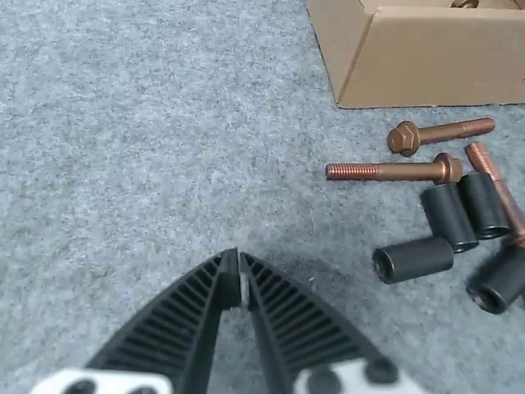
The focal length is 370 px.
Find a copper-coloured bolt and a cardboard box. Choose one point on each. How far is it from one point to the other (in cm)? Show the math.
Copper-coloured bolt: pixel (445, 170), depth ≈ 20.9 cm
Cardboard box: pixel (394, 52), depth ≈ 20.4 cm
Difference in the image plane ≈ 7.1 cm
Depth difference = 20.9 - 20.4 = 0.5 cm
Distance = sqrt(difference in the image plane^2 + depth difference^2) = sqrt(7.1^2 + 0.5^2) = 7.1 cm
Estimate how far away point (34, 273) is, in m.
0.174
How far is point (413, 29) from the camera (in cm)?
19.2
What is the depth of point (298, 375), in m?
0.076
